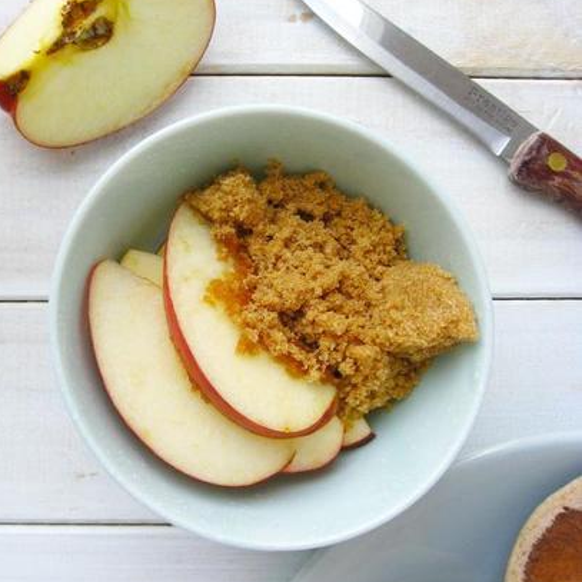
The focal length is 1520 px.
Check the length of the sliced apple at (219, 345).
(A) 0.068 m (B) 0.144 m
A
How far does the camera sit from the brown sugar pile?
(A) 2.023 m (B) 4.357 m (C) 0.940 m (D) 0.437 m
D
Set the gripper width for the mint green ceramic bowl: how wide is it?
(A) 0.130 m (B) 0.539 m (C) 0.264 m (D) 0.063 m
A
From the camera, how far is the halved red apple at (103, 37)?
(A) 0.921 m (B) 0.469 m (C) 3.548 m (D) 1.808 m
B
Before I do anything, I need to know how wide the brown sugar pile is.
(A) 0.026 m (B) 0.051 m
B
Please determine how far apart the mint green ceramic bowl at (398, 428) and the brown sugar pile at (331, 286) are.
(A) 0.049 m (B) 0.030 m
A
